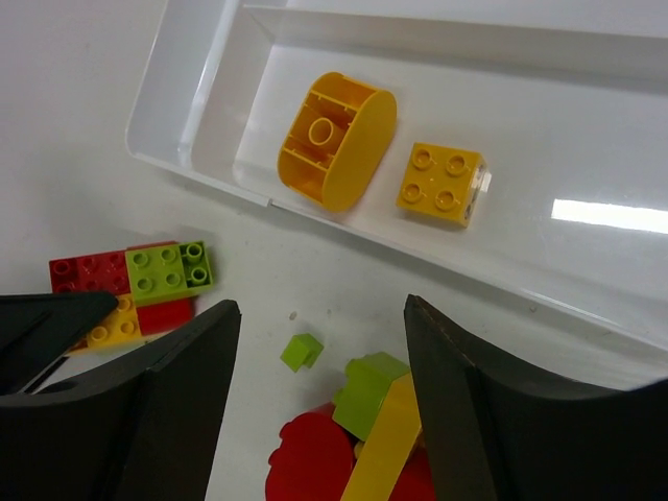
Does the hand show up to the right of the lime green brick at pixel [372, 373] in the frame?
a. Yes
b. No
b
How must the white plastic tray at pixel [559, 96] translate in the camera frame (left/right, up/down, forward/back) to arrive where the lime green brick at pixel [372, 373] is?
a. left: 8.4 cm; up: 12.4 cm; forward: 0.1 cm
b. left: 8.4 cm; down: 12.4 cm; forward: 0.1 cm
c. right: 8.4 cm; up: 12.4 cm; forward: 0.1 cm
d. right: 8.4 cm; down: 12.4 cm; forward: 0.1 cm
b
